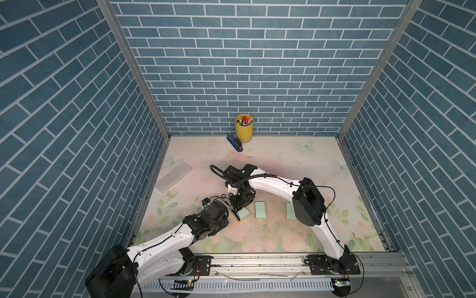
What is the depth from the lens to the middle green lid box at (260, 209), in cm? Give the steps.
Actual span: about 8.6 cm
Opposite edges: (260, 200), (260, 218)
Span in pixels = 218 - 200 = 18 px
Focal length: about 180 px
Depth = focal length * actual span / span in pixels = 180 * 8.6 / 18 = 86.0 cm
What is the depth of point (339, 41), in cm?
82.5
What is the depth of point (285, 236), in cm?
83.7
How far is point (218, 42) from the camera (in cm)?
82.4
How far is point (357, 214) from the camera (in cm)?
90.6
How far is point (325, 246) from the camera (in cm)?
64.2
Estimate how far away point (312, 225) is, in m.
0.56
